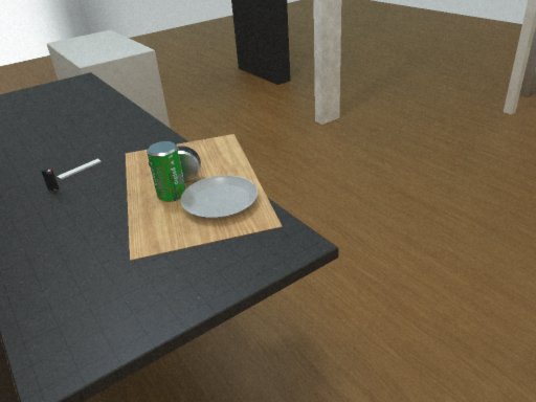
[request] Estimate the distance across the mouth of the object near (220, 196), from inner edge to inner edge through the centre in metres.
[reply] 0.164
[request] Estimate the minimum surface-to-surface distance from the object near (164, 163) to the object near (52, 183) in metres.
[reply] 0.260
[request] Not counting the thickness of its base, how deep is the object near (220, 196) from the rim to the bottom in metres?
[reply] 0.015
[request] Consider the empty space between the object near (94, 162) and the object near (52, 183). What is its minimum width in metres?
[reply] 0.042
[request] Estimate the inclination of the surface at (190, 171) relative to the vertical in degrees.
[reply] 0
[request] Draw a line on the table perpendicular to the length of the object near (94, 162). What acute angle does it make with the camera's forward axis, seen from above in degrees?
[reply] 46
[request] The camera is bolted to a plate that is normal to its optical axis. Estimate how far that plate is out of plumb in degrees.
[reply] 33
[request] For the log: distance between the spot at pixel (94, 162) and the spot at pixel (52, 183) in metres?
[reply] 0.138
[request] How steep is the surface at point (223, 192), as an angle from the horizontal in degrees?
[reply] 0
